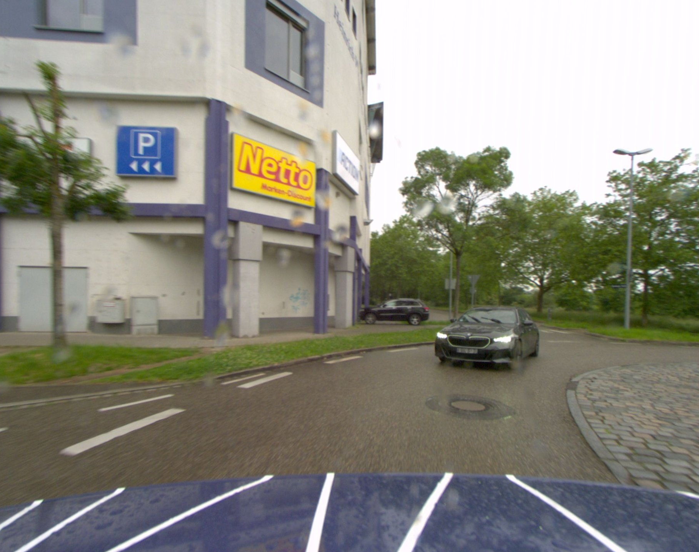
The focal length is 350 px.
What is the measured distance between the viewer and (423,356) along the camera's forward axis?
10339 mm

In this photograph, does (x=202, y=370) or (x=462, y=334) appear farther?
(x=462, y=334)

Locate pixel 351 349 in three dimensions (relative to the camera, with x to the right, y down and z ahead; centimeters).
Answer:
(0, 228, 1066)

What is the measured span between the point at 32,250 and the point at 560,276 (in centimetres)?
3991

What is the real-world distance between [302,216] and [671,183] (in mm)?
25098

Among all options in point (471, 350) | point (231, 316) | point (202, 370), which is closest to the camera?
point (202, 370)

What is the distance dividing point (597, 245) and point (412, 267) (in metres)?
28.0

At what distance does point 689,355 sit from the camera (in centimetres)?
1315

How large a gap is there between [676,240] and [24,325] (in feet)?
114

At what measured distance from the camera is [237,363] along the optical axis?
26.2 feet

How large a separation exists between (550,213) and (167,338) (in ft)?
124

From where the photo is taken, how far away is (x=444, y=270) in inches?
2446

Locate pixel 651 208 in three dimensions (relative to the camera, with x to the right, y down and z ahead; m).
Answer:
(20.63, -4.57, 25.77)

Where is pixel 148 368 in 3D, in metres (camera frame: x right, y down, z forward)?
(-4.63, 2.11, 7.64)

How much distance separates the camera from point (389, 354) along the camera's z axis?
34.9 feet

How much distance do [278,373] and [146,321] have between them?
6.12 meters

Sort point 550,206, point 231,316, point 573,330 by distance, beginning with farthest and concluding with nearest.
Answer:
point 550,206
point 573,330
point 231,316

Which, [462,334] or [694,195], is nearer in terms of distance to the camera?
[462,334]

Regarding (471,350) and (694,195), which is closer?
(471,350)

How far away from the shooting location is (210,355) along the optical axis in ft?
30.6

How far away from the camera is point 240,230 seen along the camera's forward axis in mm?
11887

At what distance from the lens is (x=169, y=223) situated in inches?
444

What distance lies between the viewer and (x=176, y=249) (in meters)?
12.4
